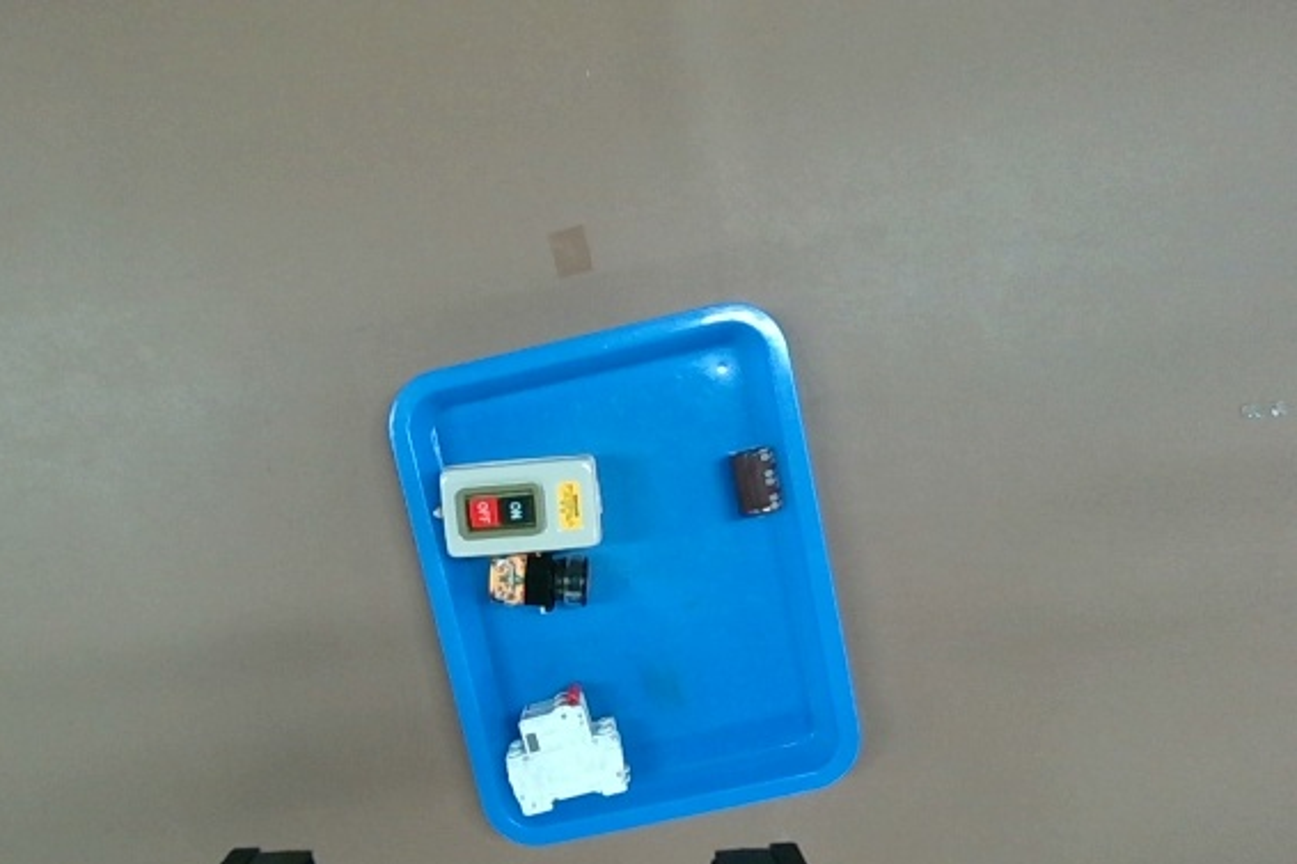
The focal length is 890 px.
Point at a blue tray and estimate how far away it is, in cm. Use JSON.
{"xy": [704, 642], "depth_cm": 62.1}
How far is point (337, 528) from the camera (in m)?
0.617
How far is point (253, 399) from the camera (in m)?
0.605
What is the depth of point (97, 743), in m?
0.644
